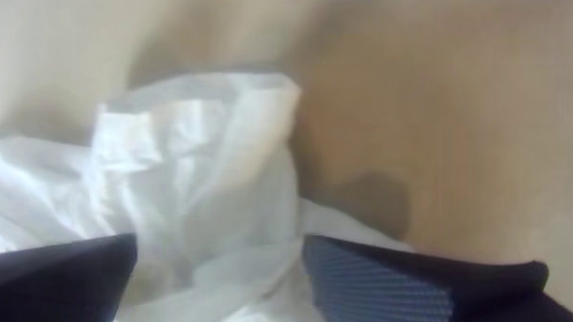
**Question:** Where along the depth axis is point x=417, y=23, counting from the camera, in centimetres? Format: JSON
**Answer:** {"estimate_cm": 13.3}

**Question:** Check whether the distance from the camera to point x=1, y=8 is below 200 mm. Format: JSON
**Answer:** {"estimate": false}

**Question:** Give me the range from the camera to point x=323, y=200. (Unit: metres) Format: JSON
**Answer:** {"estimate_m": 0.166}

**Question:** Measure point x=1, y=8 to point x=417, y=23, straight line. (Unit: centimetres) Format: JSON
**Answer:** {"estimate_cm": 46.7}

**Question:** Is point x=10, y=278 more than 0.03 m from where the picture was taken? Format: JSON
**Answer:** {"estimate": true}

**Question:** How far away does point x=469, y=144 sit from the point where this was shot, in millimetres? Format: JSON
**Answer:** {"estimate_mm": 135}

